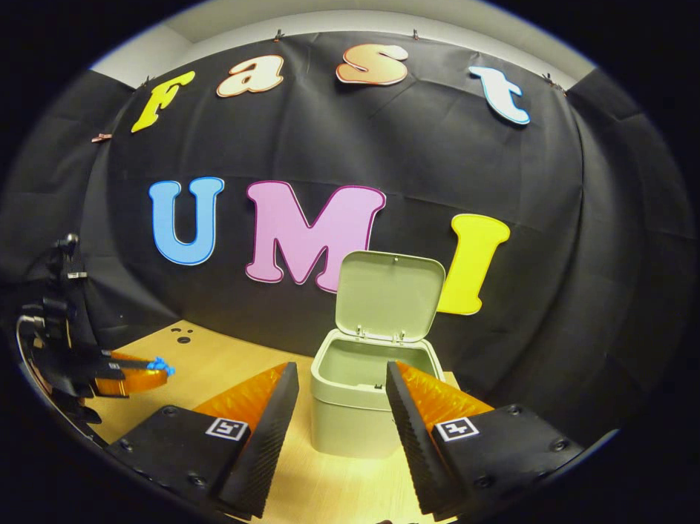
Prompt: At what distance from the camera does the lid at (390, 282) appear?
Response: 41.1 cm

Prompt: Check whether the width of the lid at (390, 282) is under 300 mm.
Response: yes

